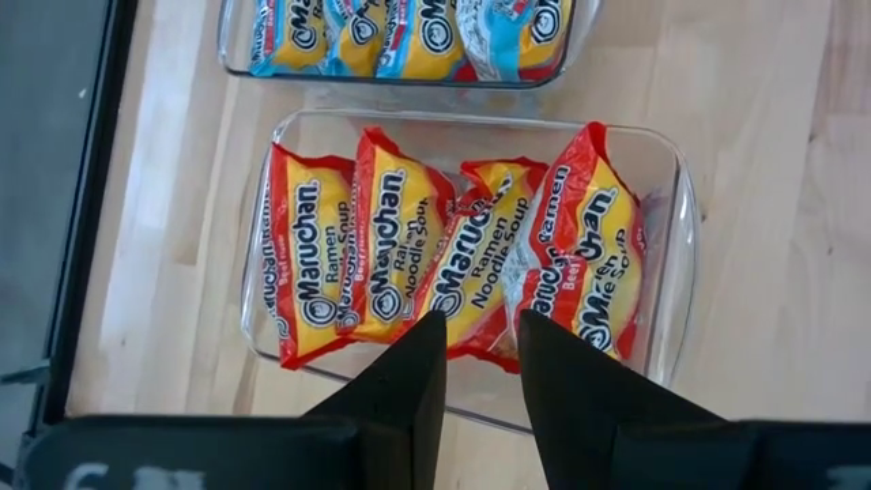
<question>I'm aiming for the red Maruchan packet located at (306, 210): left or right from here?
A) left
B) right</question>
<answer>A</answer>
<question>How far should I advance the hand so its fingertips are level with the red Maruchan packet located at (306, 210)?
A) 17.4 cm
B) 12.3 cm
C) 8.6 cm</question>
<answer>A</answer>
